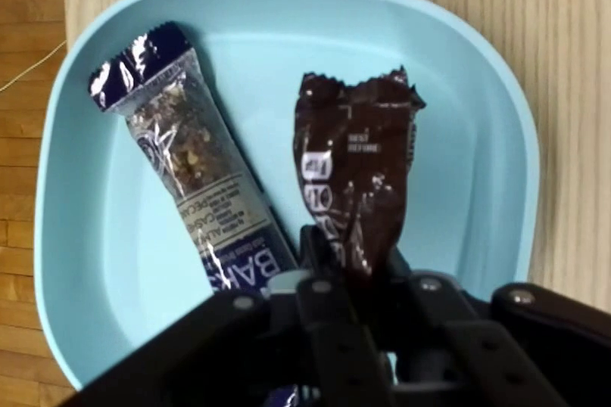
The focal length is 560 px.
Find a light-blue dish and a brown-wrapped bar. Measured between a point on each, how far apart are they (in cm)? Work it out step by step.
Light-blue dish: at (459, 240), depth ≈ 21.2 cm
Brown-wrapped bar: at (361, 156), depth ≈ 13.3 cm
Gap across the image ≈ 6.0 cm
Depth gap = 21.2 − 13.3 = 7.9 cm
Straight-line distance = √(gap across the image² + depth gap²) = √(6.0² + 7.9²) = 9.9 cm
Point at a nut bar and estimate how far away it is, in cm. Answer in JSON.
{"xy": [190, 148], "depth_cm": 21.8}
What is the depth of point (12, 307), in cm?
129.1
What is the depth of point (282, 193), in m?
0.232
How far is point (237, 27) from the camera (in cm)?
22.8
